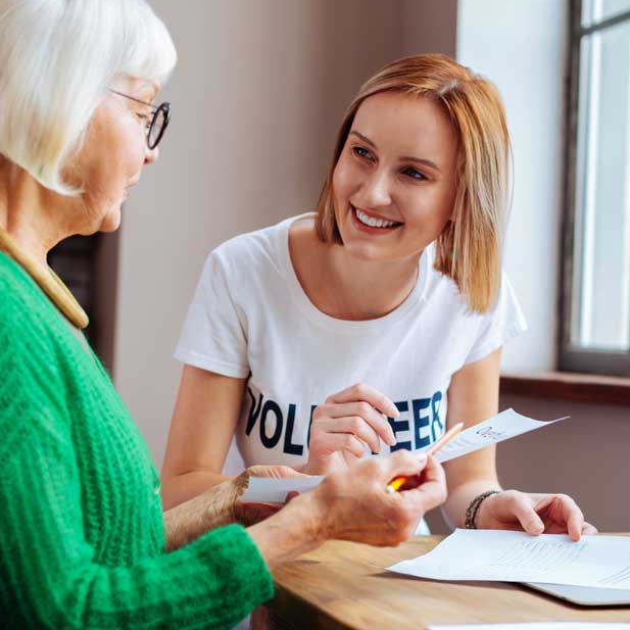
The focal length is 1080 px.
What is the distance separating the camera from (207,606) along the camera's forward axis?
2.89 ft

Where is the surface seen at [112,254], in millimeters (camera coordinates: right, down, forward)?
(-539, -161, 2891)

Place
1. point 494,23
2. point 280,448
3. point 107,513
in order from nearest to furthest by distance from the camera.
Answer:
point 107,513, point 280,448, point 494,23

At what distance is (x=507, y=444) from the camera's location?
8.38 ft

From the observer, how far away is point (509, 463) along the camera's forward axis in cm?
256

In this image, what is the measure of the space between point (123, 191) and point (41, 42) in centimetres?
18

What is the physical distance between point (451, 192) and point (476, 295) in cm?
18

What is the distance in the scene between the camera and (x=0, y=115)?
3.01 ft

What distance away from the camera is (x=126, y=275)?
2.80m

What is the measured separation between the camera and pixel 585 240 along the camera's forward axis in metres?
2.74

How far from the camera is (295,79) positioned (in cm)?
296

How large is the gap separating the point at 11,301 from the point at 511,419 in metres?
0.57

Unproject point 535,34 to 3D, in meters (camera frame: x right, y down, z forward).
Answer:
(0.56, -0.71, 2.75)

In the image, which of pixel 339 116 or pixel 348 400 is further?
pixel 339 116

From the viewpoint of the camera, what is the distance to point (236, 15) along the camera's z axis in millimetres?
2888

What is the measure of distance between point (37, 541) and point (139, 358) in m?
2.01

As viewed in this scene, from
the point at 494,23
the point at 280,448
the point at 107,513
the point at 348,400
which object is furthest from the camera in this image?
the point at 494,23

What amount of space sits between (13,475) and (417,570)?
1.64 ft

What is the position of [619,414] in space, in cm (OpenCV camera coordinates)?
(63, 21, 225)

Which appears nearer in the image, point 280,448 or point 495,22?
point 280,448

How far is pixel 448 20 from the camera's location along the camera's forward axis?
2731 millimetres

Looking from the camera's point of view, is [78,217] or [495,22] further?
[495,22]

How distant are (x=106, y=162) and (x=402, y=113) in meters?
0.74
